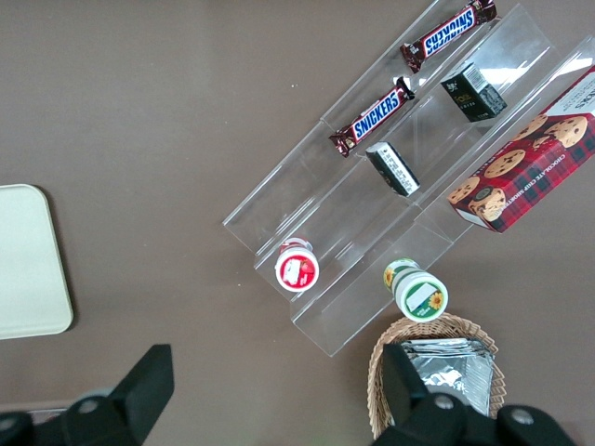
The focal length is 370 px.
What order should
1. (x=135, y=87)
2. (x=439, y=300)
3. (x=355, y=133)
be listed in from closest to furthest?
(x=439, y=300) → (x=355, y=133) → (x=135, y=87)

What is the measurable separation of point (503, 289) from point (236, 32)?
0.595 meters

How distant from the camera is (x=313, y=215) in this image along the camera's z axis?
600mm

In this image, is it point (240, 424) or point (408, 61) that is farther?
point (240, 424)

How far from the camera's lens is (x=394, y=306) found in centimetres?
63.3

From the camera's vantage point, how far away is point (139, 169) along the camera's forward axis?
0.580 metres

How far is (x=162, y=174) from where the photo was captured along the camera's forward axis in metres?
0.582

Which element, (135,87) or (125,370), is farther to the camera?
(125,370)

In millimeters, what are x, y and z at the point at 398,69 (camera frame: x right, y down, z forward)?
(145, -231, 565)

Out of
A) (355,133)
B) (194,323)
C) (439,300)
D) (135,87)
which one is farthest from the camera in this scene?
(194,323)

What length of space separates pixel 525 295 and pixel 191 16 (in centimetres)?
69.6

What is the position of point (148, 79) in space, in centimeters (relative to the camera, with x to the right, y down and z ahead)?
(-23.3, -21.2, 55.8)

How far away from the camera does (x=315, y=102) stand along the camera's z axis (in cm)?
57.3

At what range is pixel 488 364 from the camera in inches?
22.58

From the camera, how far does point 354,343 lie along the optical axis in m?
0.644

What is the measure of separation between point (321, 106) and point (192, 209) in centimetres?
26.2

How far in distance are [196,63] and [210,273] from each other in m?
0.330

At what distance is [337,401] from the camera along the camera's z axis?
2.154 ft

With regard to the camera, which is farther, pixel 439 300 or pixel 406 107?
pixel 406 107

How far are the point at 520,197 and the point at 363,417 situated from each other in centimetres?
50.0

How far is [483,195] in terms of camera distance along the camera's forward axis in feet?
1.198

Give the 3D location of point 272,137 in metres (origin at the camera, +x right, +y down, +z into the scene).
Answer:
(-0.048, -0.131, 0.580)

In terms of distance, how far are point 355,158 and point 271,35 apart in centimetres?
22.2
